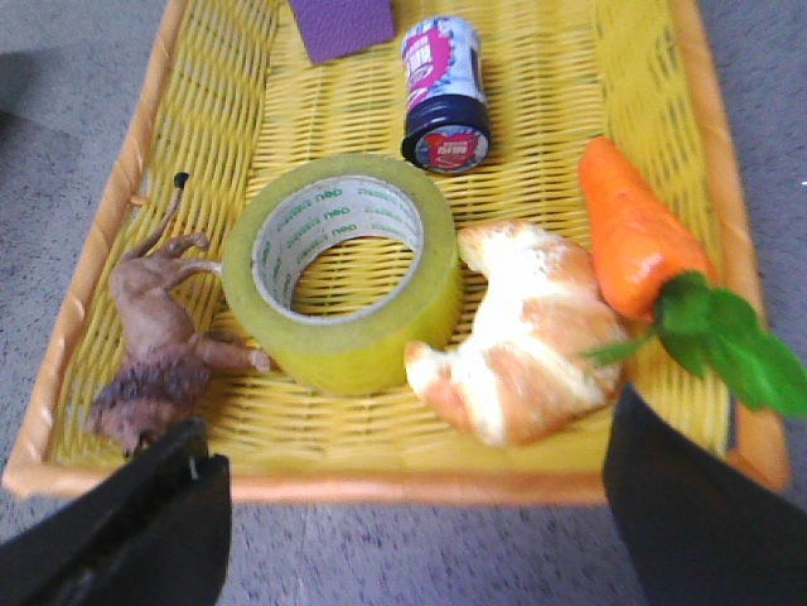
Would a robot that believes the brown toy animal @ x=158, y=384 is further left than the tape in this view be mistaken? no
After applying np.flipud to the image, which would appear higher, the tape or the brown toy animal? the brown toy animal
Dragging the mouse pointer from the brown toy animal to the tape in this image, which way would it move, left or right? right
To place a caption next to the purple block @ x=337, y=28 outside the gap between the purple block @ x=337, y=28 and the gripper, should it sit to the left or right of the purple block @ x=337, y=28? left
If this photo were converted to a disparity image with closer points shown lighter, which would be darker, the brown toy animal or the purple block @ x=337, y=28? the purple block
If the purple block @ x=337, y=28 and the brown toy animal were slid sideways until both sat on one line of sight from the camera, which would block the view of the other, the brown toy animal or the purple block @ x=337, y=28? the brown toy animal
